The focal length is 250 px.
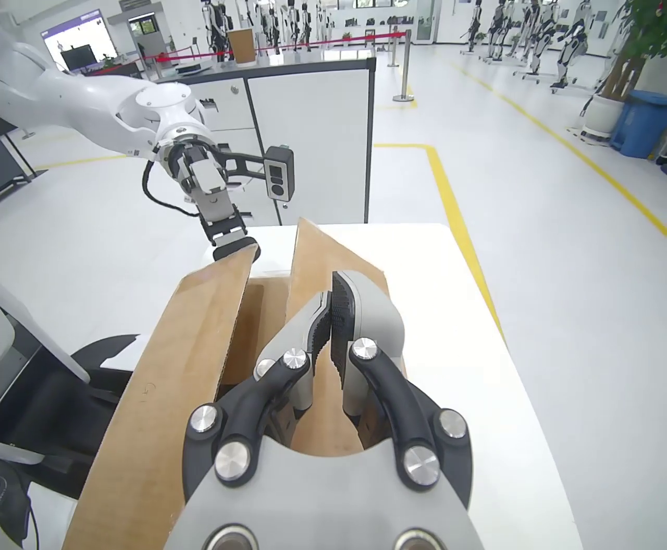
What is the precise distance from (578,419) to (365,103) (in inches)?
49.41

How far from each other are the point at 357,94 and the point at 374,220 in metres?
0.91

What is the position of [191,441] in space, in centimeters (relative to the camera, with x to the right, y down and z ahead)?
(-3.7, 4.3, 6.5)

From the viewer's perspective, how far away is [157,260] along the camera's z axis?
58.31 inches

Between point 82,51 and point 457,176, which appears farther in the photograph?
point 82,51

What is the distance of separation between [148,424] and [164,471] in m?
0.04

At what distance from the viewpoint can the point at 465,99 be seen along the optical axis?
2.84 metres

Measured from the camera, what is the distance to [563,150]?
6.703 ft

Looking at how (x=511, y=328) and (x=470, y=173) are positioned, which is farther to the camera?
(x=470, y=173)

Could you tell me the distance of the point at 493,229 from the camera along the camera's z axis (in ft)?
4.74

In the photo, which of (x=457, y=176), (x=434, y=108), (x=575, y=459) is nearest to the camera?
(x=575, y=459)

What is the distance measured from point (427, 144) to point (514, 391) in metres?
2.35

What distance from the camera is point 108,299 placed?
130.0 cm

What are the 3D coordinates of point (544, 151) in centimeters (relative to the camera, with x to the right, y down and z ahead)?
(181.8, -108.7, 203.1)

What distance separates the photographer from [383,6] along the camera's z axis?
3853 millimetres

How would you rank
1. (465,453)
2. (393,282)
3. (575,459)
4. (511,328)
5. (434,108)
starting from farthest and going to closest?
(434,108), (511,328), (575,459), (393,282), (465,453)

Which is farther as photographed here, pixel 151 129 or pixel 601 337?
pixel 601 337

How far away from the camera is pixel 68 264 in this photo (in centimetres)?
146.1

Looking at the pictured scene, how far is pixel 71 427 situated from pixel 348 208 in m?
0.98

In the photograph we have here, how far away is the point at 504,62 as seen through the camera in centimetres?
381.4

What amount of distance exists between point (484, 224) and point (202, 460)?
1.74 m

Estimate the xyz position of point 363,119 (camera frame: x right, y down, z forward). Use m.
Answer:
(0.096, -0.468, 0.730)

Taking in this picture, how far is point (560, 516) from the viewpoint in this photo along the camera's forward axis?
25.1 cm
